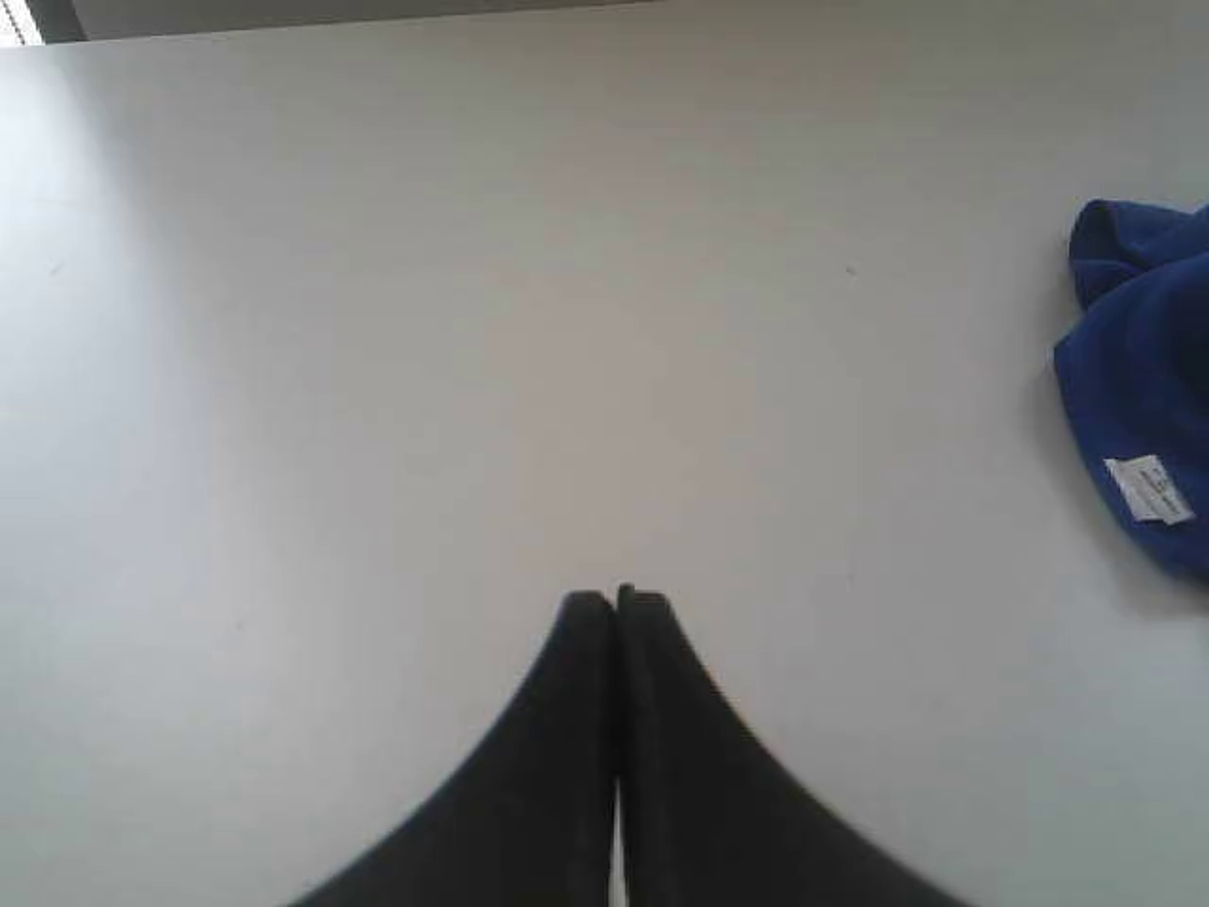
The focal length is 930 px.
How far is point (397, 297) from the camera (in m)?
0.394
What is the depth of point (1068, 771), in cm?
23.0
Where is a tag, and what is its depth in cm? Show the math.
Pixel: (1149, 488)
Edge pixels: (1132, 458), (1168, 524)
Size in the image = sqrt((1168 - 1132)^2 + (524 - 458)^2) = 75 px
Physical size: about 2.5 cm
Distance from the camera = focal length * physical size / size in the image = 930 * 2.5 / 75 = 31.0 cm
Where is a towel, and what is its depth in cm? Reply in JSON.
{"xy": [1145, 407], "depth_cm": 31.1}
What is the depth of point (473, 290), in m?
0.396
